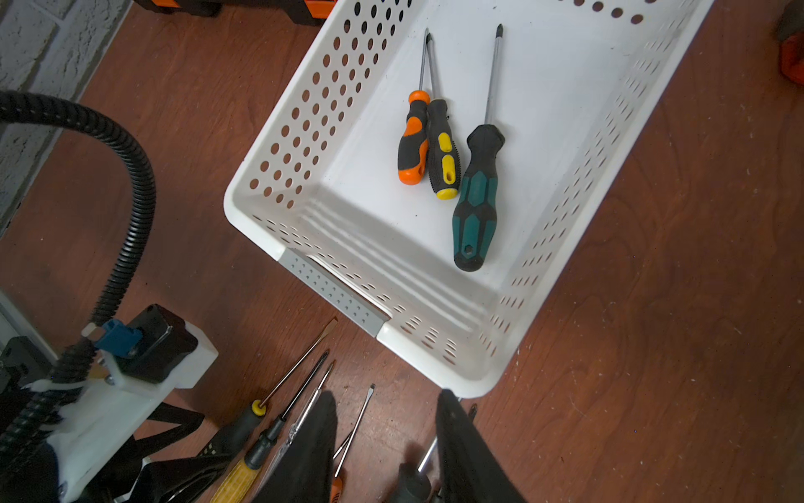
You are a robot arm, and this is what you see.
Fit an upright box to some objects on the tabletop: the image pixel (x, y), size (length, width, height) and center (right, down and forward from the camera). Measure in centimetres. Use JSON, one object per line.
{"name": "black screwdriver", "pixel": [443, 167], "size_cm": [13.4, 2.4, 2.9], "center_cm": [3.2, -10.3, 24.6]}

